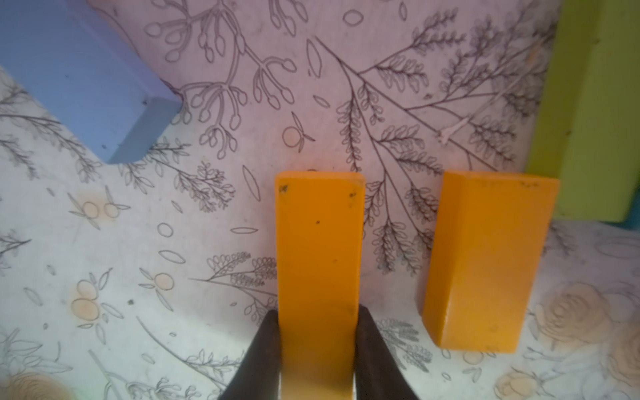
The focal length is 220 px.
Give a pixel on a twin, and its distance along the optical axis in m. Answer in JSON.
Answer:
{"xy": [485, 260], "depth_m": 0.074}

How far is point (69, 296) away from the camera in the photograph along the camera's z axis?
0.102m

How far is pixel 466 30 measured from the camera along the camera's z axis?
0.074 metres

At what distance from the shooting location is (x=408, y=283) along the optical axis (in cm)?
9.4

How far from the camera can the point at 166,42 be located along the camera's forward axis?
0.079 meters

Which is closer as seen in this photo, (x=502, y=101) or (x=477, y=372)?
(x=502, y=101)

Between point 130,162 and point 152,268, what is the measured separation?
4.3 centimetres

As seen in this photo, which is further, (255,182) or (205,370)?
(205,370)

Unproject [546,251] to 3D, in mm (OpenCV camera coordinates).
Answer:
(91, 21, 89)

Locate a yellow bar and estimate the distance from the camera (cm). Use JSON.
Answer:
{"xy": [319, 242], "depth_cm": 7.5}

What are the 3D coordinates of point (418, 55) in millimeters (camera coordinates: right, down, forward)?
(35, -44, 76)

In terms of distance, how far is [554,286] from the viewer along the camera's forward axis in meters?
0.092

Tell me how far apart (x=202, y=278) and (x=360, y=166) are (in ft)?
0.264

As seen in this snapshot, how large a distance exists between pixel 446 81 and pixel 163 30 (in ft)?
0.325

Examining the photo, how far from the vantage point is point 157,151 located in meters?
0.087

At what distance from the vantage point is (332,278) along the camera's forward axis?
0.254 feet

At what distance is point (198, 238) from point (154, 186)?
0.026 meters

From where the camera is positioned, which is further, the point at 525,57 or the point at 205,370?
the point at 205,370

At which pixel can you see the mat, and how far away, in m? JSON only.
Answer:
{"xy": [242, 104], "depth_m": 0.082}

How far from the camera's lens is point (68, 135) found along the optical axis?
0.087 m
